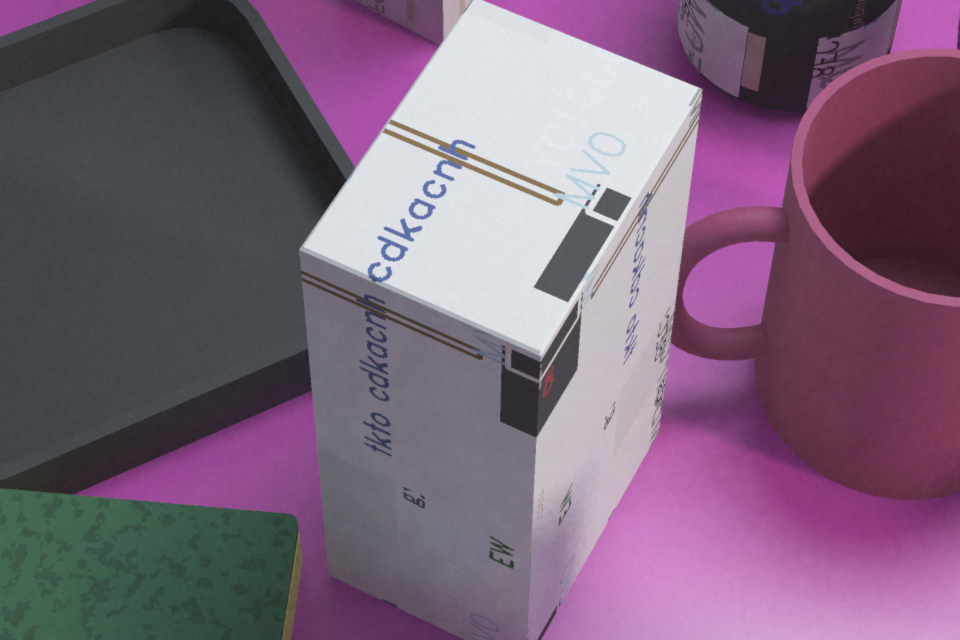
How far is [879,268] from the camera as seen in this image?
0.801m

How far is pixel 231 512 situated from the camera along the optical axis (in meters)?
0.725

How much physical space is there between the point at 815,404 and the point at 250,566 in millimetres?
170

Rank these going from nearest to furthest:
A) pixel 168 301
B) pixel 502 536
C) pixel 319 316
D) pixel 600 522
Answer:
pixel 319 316, pixel 502 536, pixel 600 522, pixel 168 301

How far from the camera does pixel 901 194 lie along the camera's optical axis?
2.542ft

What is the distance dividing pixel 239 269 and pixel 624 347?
0.173 m

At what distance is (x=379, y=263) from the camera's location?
0.602m

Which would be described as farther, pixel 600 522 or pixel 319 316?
pixel 600 522

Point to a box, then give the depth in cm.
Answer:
(496, 321), 59.3 cm

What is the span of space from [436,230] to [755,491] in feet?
0.635

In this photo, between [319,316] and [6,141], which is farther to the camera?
[6,141]

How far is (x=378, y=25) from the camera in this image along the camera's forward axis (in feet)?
2.821

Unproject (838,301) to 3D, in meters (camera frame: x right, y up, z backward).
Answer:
(0.098, 0.005, -0.694)

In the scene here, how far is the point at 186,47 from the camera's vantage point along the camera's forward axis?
33.46 inches

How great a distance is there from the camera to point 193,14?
2.785 ft

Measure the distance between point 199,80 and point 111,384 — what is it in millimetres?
121

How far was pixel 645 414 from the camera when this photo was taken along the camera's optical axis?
739 millimetres

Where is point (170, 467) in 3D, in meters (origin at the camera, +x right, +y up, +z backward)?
(-0.093, -0.044, -0.764)
